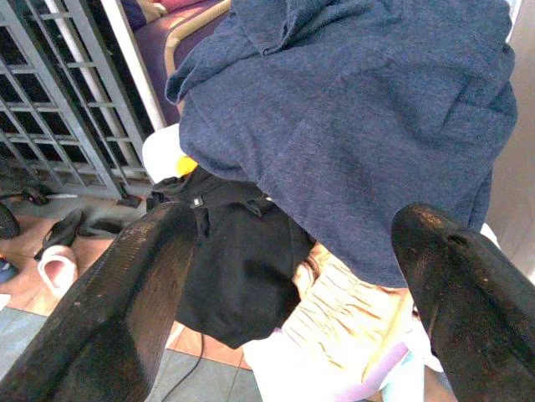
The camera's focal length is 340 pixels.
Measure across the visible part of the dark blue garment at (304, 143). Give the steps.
True size ≈ 18.8 cm
Edges: (180, 143), (505, 143)
Size in the image = 505 − 180 = 325 px
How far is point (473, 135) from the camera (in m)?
0.183
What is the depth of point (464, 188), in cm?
18.8
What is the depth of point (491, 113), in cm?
18.2
